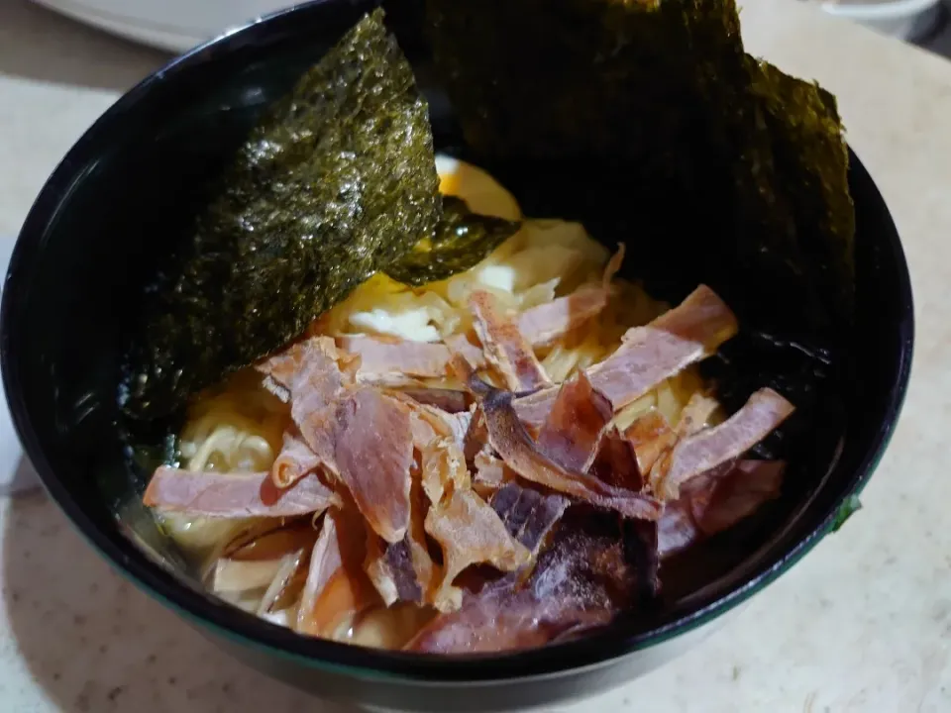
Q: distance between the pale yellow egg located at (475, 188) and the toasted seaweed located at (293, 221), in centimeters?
approximately 5.1 centimeters
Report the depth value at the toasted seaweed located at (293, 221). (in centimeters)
approximately 24.5 centimeters
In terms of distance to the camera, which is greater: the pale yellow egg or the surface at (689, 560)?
the pale yellow egg
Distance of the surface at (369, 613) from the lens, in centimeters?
approximately 22.0 centimeters
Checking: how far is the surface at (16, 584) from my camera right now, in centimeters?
approximately 23.7 centimeters
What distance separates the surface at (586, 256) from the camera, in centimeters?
approximately 27.3 centimeters
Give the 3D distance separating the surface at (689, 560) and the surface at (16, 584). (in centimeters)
approximately 12.5 centimeters
